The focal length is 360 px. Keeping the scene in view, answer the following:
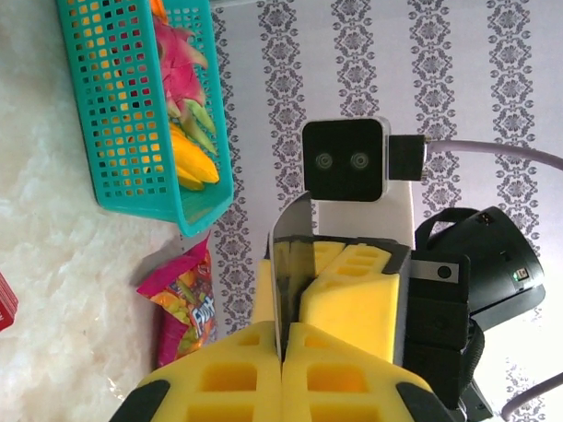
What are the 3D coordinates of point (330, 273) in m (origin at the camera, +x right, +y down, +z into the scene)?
(0.016, 0.021, 0.123)

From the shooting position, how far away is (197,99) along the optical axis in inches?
19.31

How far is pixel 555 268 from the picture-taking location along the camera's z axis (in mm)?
609

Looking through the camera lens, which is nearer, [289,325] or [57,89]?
[289,325]

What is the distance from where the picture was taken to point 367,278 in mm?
118

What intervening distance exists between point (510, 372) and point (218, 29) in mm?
809

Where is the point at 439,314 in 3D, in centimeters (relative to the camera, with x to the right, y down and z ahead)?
(7.1, 4.7, 16.4)

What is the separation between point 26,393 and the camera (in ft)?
0.911

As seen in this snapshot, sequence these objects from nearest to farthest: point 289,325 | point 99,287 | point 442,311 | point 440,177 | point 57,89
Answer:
1. point 289,325
2. point 442,311
3. point 57,89
4. point 99,287
5. point 440,177

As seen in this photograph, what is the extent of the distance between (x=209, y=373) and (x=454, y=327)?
0.130 meters

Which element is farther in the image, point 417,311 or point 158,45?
point 158,45

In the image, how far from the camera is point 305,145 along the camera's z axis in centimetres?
18.8

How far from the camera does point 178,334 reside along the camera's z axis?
0.472 meters

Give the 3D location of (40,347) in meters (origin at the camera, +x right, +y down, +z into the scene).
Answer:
(-0.199, 0.113, 0.294)

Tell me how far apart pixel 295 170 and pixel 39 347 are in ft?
1.564

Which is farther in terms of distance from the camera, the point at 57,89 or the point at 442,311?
the point at 57,89

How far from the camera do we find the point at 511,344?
63.2cm

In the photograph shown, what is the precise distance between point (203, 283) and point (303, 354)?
496mm

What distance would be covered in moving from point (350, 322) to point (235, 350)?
47mm

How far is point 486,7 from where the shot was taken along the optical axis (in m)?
0.612

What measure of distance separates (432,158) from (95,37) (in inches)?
20.41

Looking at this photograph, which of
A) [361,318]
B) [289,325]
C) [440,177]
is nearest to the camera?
[289,325]

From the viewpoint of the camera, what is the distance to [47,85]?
33.3 cm
